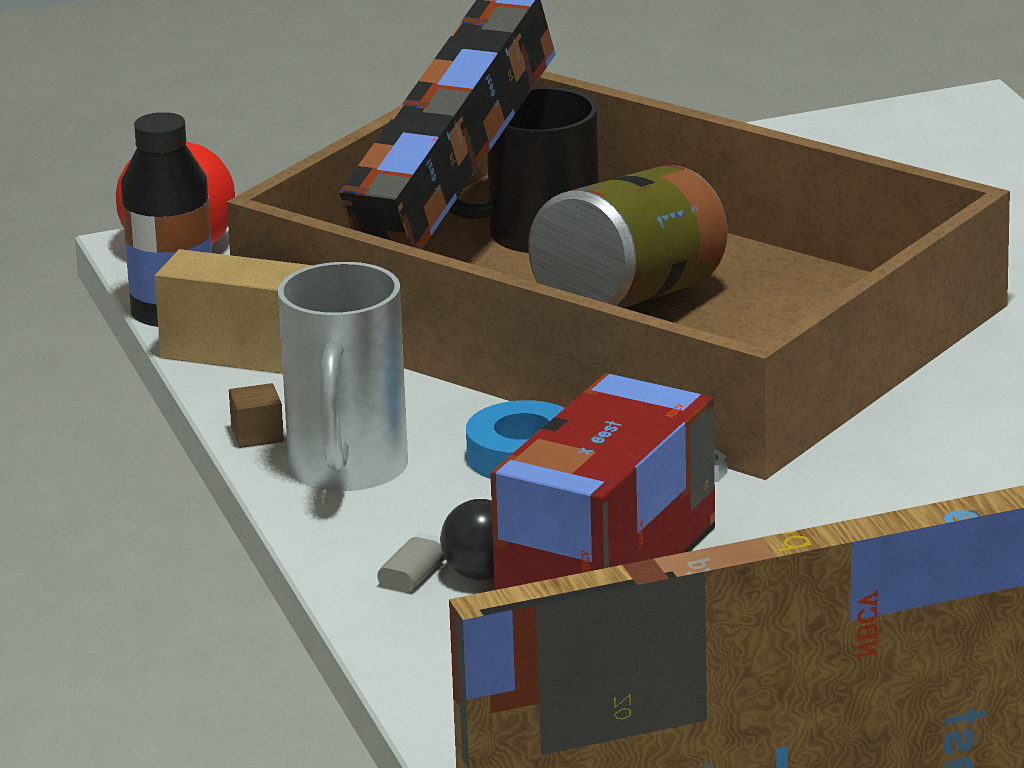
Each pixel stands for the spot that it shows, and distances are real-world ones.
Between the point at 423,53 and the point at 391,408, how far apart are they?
7.706 ft

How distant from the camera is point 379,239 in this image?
2.535 meters

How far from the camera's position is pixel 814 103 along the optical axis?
4579 mm

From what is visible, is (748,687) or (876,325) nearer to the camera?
(748,687)

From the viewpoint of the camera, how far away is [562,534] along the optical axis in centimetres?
226.0

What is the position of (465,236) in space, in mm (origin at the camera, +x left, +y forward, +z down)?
(29, 2705, -91)

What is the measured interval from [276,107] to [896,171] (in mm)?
2075

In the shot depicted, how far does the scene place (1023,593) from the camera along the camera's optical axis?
206.8cm

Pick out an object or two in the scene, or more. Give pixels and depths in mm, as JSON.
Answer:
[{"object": "mug", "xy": [536, 162], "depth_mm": 2652}, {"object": "bottle", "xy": [161, 206], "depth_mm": 2575}]

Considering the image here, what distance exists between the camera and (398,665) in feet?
7.388

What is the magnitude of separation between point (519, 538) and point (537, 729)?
0.278m

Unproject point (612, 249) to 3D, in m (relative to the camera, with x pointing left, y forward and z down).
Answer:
(-0.058, 2.524, -0.077)

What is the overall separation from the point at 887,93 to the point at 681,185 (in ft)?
6.699

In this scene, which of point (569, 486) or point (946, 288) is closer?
point (569, 486)

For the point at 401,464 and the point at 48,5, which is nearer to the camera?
the point at 401,464

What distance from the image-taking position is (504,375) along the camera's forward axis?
2507 mm

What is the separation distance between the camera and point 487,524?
2304 mm

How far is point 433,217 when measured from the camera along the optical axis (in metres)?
2.585
